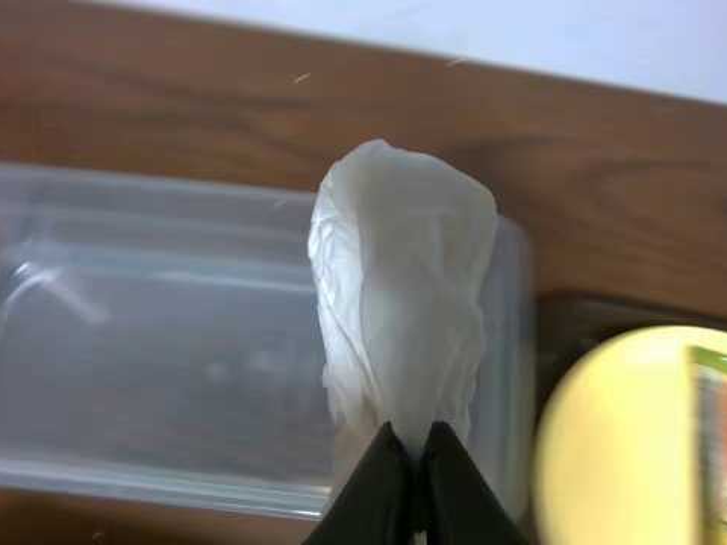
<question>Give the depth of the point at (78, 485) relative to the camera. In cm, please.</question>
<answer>28.0 cm.</answer>
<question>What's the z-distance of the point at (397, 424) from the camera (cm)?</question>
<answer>8.2 cm.</answer>
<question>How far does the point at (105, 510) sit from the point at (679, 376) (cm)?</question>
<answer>32.6 cm.</answer>
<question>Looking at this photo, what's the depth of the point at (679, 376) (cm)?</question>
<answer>26.5 cm.</answer>
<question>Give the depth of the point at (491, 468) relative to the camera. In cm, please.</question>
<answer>26.3 cm.</answer>
